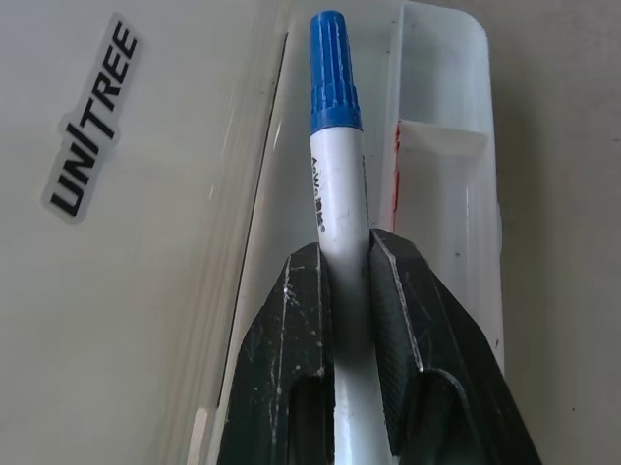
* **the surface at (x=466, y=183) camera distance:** 0.149 m.
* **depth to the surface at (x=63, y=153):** 0.087 m.
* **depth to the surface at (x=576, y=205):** 0.155 m.
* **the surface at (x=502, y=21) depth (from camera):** 0.186 m.
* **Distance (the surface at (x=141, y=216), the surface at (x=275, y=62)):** 0.080 m.
